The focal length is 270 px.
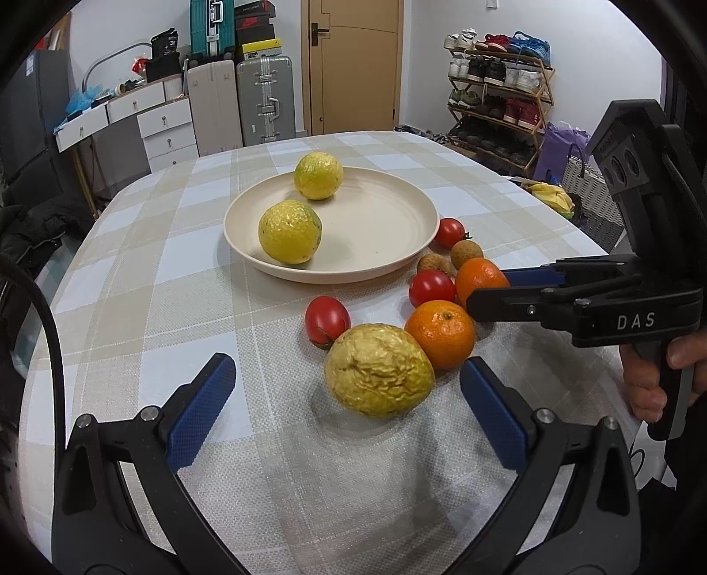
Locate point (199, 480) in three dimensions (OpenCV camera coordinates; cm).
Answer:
(-9.2, 12.7, 11.4)

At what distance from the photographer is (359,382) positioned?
129 millimetres

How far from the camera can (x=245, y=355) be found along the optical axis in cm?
18.8

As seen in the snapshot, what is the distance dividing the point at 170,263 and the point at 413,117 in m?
3.033

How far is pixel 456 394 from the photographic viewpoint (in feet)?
0.532

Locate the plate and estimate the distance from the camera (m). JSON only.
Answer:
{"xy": [380, 270], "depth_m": 0.219}

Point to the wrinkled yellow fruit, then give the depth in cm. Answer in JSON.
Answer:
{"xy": [379, 369], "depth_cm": 12.7}

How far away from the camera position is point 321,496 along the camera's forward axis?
0.116 metres

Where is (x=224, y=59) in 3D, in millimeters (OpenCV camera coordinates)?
(-881, -1556, 1325)

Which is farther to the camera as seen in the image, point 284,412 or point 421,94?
point 421,94

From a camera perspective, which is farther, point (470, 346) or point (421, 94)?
point (421, 94)

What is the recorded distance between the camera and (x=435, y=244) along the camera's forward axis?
11.16 inches

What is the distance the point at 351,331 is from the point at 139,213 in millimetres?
445

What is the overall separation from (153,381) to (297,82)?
269.8 centimetres

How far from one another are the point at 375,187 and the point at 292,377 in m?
0.279

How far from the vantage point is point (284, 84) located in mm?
1547

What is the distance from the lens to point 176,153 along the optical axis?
5.201 ft

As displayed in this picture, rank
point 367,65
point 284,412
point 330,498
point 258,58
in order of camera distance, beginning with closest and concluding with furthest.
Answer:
point 330,498 → point 284,412 → point 258,58 → point 367,65

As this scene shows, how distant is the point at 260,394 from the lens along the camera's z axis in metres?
0.165
